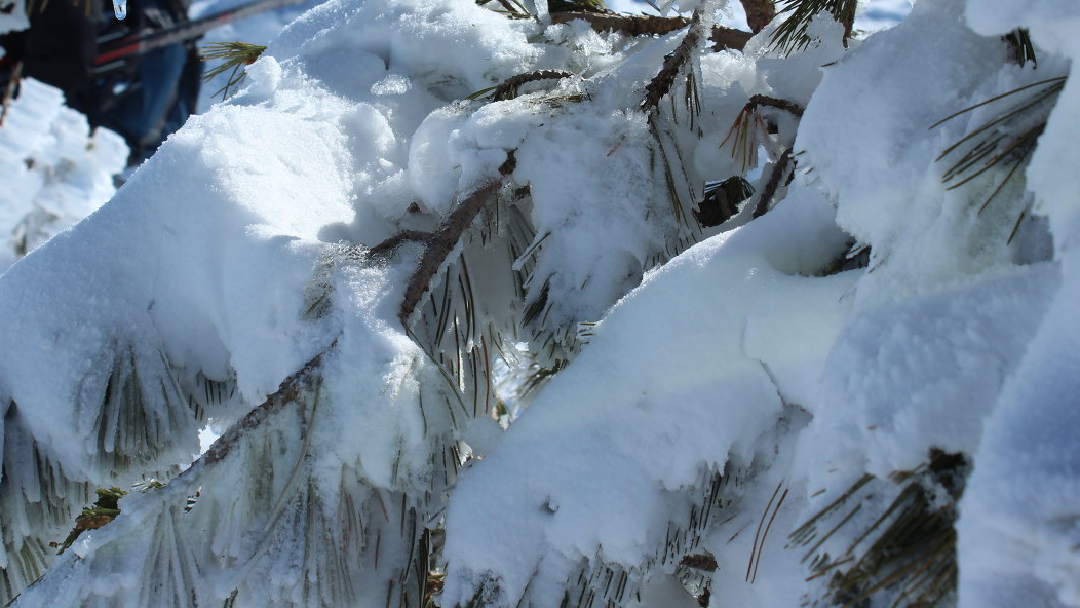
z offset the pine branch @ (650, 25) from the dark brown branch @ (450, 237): 211 mm
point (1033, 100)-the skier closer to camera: point (1033, 100)
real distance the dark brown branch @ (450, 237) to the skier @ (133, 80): 2461 mm
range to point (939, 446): 469 mm
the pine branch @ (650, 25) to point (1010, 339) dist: 486 mm
